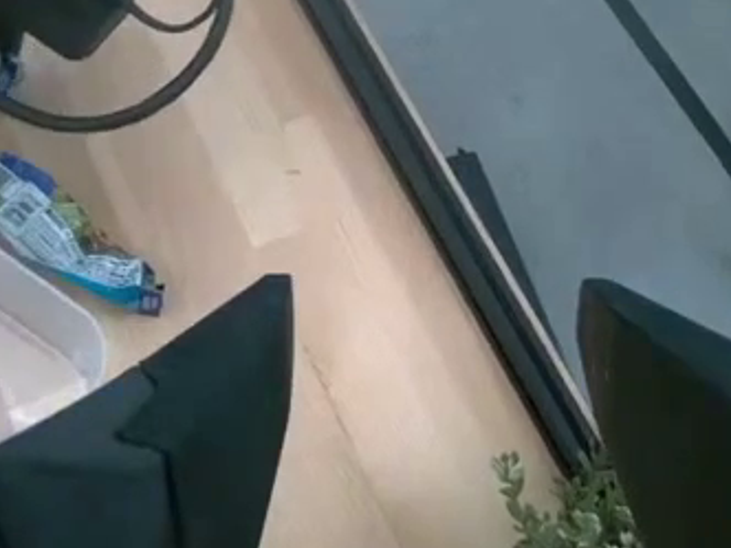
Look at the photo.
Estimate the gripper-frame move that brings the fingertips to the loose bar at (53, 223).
left: 16.8 cm, down: 7.6 cm, forward: 23.7 cm
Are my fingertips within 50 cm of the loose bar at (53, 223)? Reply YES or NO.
YES
